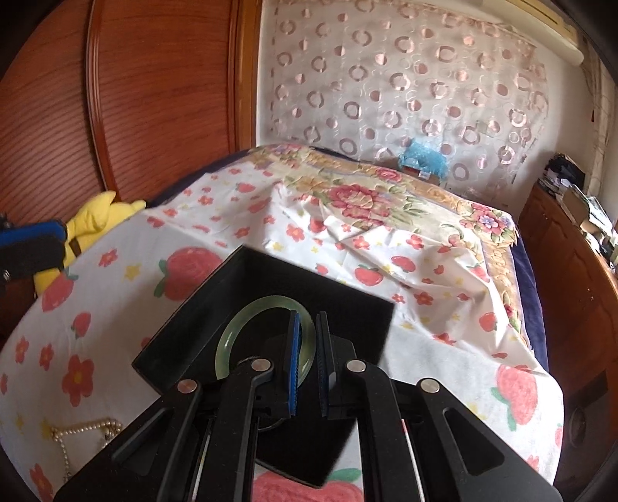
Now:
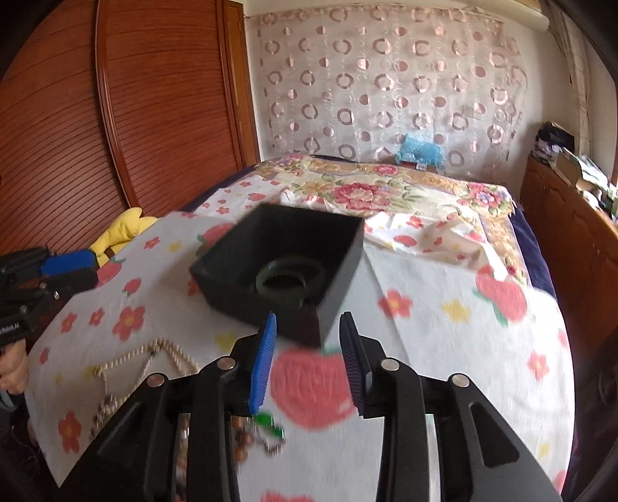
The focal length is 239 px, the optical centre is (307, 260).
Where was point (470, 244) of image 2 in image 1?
[475, 282]
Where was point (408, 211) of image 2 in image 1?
[408, 227]
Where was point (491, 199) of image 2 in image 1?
[495, 225]
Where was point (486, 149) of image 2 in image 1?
[493, 168]
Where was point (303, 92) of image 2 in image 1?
[312, 79]
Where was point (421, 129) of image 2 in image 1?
[430, 136]
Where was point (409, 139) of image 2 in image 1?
[415, 144]
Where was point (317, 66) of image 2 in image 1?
[331, 54]
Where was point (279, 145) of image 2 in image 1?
[278, 130]
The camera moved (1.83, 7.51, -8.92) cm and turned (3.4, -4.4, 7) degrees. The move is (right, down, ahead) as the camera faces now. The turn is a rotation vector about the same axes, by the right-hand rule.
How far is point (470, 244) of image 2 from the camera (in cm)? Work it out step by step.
Match in image 1: (475, 282)
Lens distortion: too large to triangulate
Estimated depth ~ 54.7 cm
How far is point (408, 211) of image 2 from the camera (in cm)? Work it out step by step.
Match in image 1: (408, 227)
Lens distortion: too large to triangulate
Estimated depth ~ 90.1 cm
